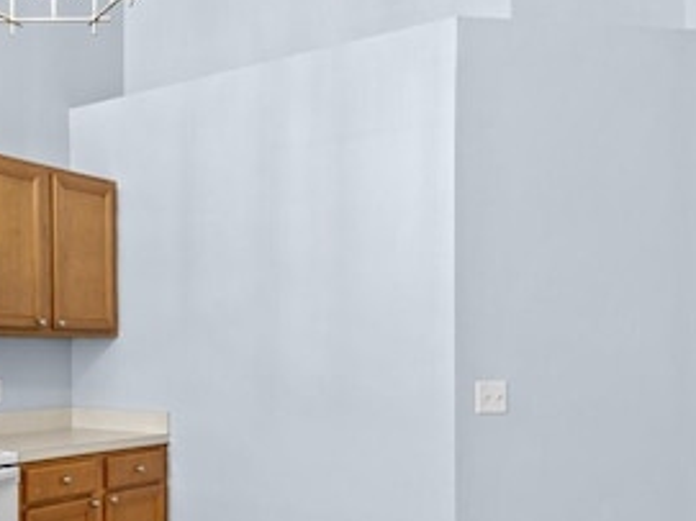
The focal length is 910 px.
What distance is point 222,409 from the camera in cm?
375

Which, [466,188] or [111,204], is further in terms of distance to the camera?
[111,204]

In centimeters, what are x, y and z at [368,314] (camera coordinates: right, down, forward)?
(7, 21, 348)

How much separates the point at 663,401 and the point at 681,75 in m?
1.20

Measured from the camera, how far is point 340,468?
137 inches

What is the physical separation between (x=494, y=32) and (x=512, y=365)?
3.89 ft

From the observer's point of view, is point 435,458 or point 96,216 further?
point 96,216

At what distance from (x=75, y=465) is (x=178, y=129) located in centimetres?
153

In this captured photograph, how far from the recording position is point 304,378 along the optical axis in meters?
3.58

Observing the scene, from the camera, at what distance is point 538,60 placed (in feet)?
11.5

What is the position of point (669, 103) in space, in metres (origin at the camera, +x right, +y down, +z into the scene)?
(1.13, -0.56, 3.67)

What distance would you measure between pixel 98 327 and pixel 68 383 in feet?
1.39

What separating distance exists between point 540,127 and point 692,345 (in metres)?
0.99

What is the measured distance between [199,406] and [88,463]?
0.57m

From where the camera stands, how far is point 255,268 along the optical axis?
3.73 m

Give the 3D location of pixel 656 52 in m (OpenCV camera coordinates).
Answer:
(1.08, -0.74, 3.66)

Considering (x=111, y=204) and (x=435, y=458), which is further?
(x=111, y=204)

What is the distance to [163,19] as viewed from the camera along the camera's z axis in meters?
4.66

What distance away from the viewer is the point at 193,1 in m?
4.57

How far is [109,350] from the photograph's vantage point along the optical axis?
4.07 m

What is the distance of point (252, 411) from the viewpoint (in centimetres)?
368
